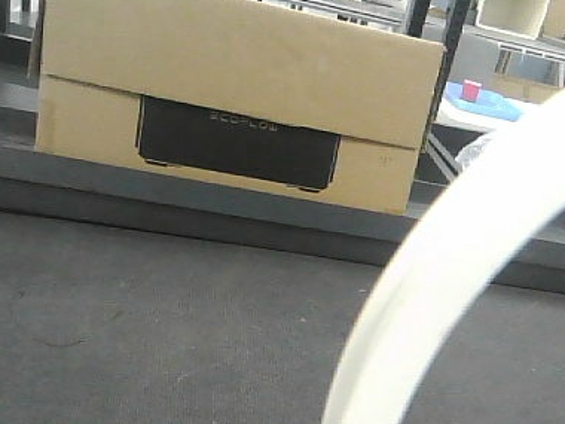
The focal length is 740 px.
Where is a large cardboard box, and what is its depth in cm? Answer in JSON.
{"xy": [217, 88], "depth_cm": 89.1}
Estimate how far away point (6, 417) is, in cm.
58.1
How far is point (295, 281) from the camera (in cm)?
90.5
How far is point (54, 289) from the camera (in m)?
0.77
